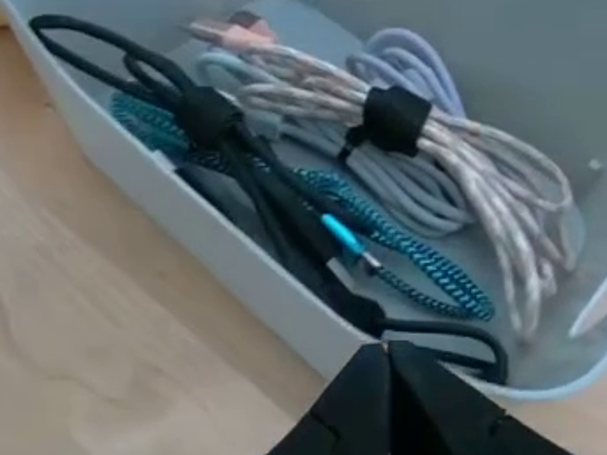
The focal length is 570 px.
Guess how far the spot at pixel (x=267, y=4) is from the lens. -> 25.5 cm.
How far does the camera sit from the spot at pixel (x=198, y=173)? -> 20.6 cm.
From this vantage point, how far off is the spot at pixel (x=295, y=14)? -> 26.0 cm.
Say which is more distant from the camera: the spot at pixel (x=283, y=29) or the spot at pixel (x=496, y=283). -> The spot at pixel (x=283, y=29).
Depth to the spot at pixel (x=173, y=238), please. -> 20.6 cm.
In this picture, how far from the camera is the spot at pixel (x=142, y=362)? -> 18.3 cm.
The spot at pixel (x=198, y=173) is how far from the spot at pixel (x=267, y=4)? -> 9.5 cm.
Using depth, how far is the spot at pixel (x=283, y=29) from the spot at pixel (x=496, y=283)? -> 14.2 cm.
